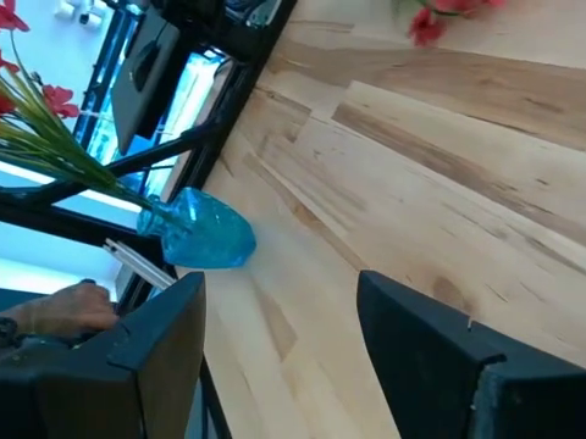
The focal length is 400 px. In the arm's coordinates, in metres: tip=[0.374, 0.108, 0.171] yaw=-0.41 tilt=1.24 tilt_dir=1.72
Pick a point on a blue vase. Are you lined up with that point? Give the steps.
Blue vase: at (200, 229)
Where the gripper would land if lowered vertically: (578, 367)
Gap right in the picture ≈ -0.249 m
Gap up in the picture ≈ 0.175 m
Picture right, in the arm's axes = (cos(yaw), sin(yaw)) = (cos(-0.41), sin(-0.41)) = (0.917, -0.399)
Picture up, in the arm's axes = (-sin(yaw), cos(yaw)) = (0.399, 0.917)
Move = gap right * picture right + gap up * picture up = -0.249 * (0.917, -0.399) + 0.175 * (0.399, 0.917) = (-0.159, 0.260) m
New position = tip + move = (0.374, 0.108) + (-0.159, 0.260) = (0.215, 0.368) m
Length of the move = sqrt((-0.159)^2 + 0.260^2) = 0.305 m
Lined up (within 0.02 m)? 0.305 >= 0.02, so no
